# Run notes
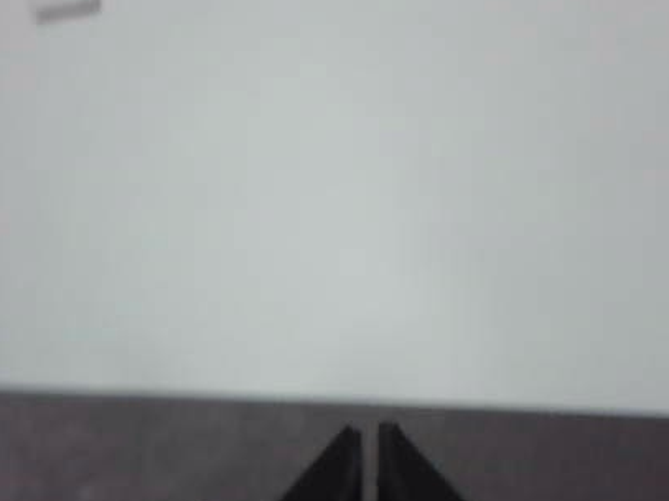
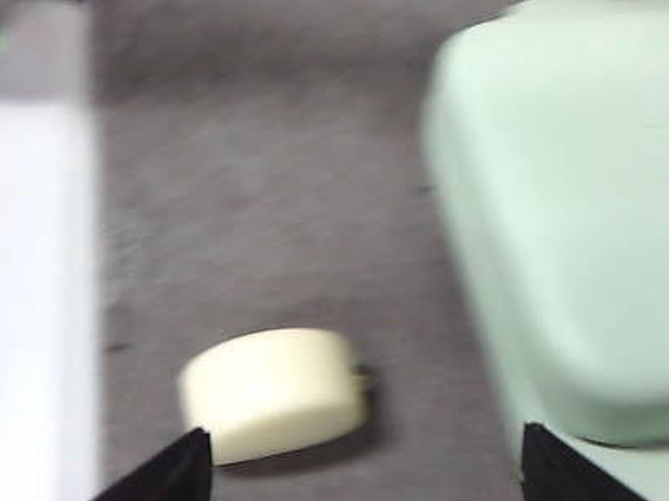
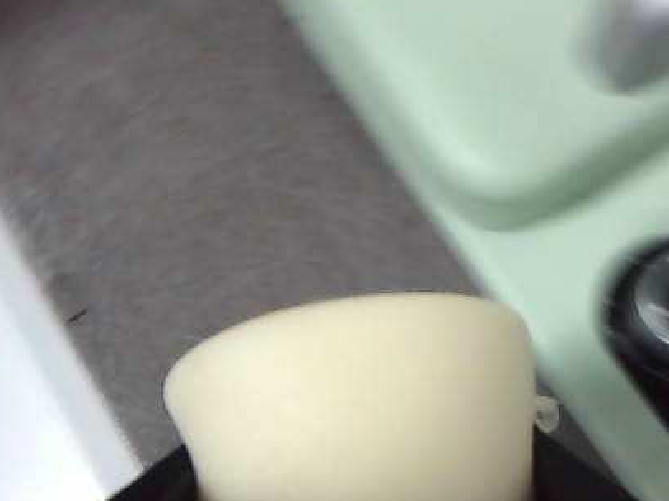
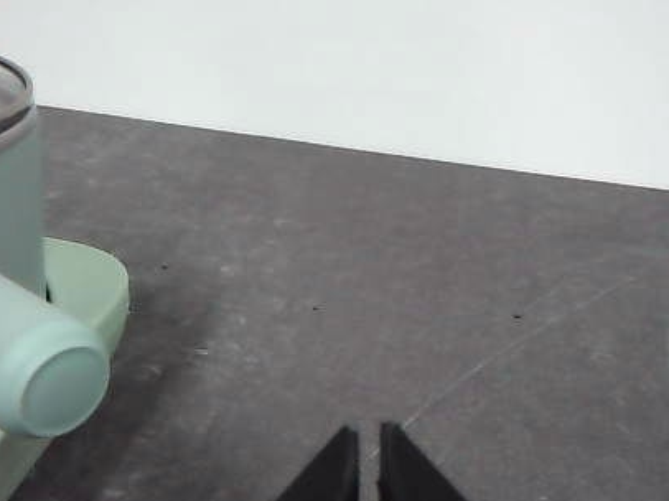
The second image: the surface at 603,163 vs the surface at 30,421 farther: The surface at 30,421
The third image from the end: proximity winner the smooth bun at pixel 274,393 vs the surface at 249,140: The smooth bun at pixel 274,393
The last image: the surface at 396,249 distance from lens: 0.53 m
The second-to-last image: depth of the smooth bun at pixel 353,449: 0.09 m
